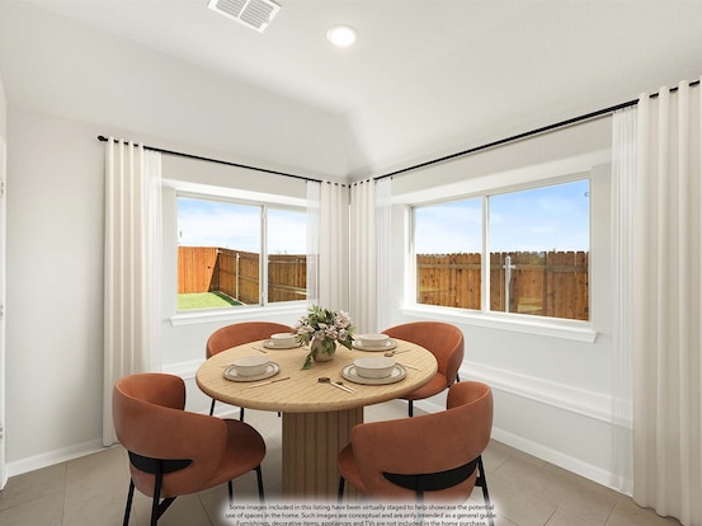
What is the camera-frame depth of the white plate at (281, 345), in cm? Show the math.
Edge pixels: (262, 344), (300, 344)
Actual size parallel to the image plane ~ 25.5 cm
Apparent size = 300 - 262 = 38 px
Focal length ~ 340 px
Depth = focal length * actual size / apparent size = 340 * 25.5 / 38 = 228.2 cm
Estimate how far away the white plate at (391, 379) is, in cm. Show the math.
Edge pixels: (340, 375), (406, 374)
Actual size parallel to the image plane ~ 32.1 cm
Apparent size = sqrt((406 - 340)**2 + (375 - 374)**2) = 66 px
Depth = focal length * actual size / apparent size = 340 * 32.1 / 66 = 165.4 cm
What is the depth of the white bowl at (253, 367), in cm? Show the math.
Edge pixels: (233, 366), (270, 361)
Actual size parallel to the image plane ~ 18.2 cm
Apparent size = sqrt((270 - 233)**2 + (366 - 361)**2) = 37 px
Depth = focal length * actual size / apparent size = 340 * 18.2 / 37 = 167.2 cm
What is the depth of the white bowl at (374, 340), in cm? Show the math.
Edge pixels: (355, 341), (389, 341)
Actual size parallel to the image plane ~ 22.6 cm
Apparent size = 389 - 355 = 34 px
Depth = focal length * actual size / apparent size = 340 * 22.6 / 34 = 226.0 cm
